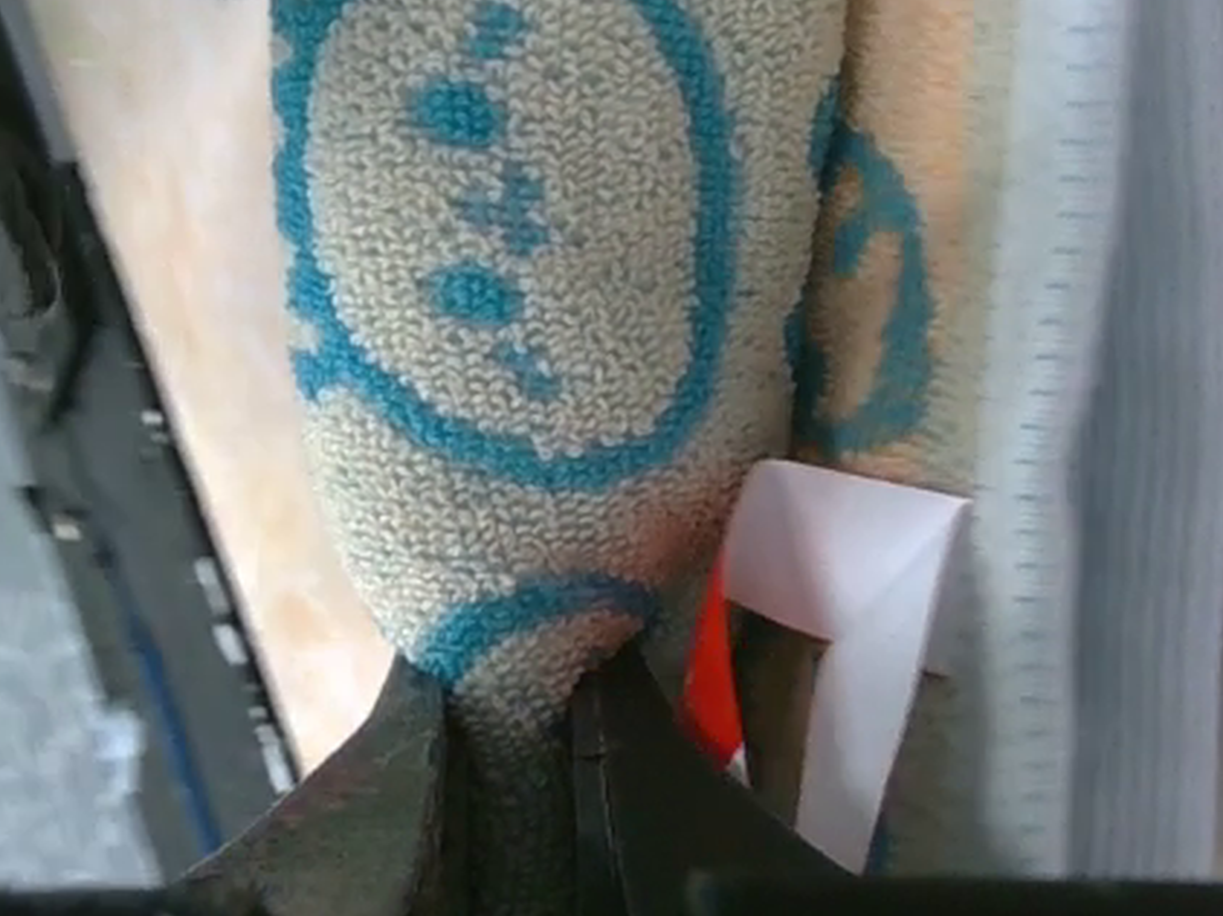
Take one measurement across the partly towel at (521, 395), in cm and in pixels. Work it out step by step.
True size ≈ 4.5 cm
Edges: (305, 395), (789, 395)
Apparent size = 789 - 305 = 484 px
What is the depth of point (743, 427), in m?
0.116
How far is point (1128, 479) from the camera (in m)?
0.103
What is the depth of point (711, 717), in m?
0.118
